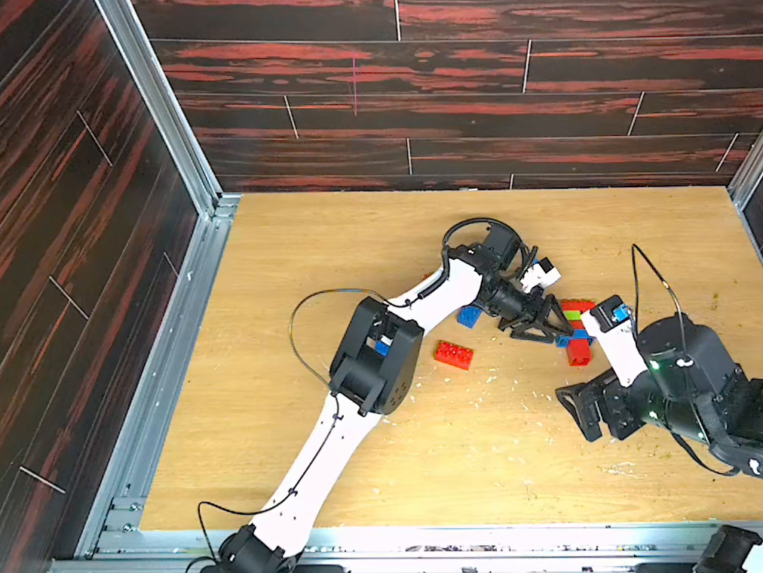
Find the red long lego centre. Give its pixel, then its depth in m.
(447, 352), 0.967 m
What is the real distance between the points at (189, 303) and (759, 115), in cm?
118.0
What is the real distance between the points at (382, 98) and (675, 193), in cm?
67.9
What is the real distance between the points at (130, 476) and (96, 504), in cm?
6.8
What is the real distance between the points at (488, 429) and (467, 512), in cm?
13.2
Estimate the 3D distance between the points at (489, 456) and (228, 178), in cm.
82.8
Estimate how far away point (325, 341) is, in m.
1.008
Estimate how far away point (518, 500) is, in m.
0.839
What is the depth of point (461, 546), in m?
0.819
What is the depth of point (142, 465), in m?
0.883
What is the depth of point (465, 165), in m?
1.191
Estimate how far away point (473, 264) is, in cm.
83.7
